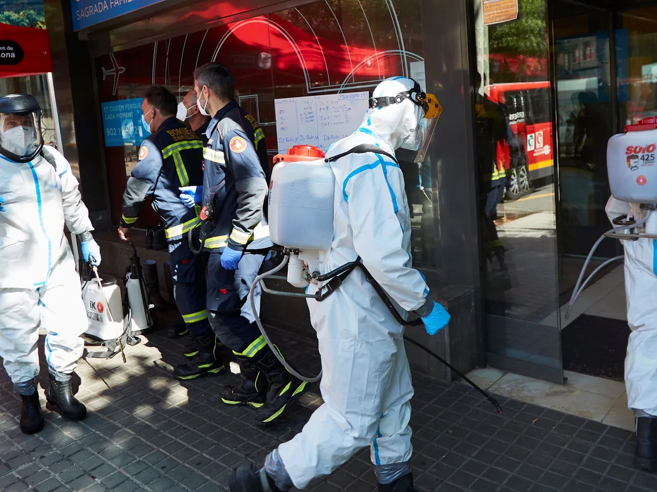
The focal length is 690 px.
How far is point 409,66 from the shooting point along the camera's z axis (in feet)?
15.1

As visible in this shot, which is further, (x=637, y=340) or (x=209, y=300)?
(x=209, y=300)

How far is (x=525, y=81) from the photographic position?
4190 mm

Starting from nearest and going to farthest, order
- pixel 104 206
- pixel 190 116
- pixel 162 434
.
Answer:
pixel 162 434
pixel 190 116
pixel 104 206

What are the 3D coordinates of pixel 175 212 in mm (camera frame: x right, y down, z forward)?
(-1056, -232, 4792)

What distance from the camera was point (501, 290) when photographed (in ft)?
15.0

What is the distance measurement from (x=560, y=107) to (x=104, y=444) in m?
4.95

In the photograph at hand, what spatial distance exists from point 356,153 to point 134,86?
5.38m

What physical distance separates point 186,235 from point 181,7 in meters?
2.74

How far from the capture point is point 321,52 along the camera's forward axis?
17.1 feet

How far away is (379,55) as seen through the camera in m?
4.81

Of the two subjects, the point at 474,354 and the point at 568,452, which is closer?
the point at 568,452

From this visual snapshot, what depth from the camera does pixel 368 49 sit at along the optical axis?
4.87 m

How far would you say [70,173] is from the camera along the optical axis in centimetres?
431

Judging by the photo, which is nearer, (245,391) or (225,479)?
(225,479)

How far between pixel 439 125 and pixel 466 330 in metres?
1.34

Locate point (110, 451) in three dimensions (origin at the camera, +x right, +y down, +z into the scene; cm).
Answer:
(-118, 112, 379)

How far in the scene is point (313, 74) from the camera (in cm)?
531

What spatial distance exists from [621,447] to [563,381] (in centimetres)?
85

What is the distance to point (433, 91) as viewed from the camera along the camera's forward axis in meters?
4.41

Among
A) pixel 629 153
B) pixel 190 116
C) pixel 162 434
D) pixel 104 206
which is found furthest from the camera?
pixel 104 206

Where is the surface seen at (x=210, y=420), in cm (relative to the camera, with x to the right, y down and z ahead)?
(-69, 102, 407)

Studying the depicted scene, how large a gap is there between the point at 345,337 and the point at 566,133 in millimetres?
4784
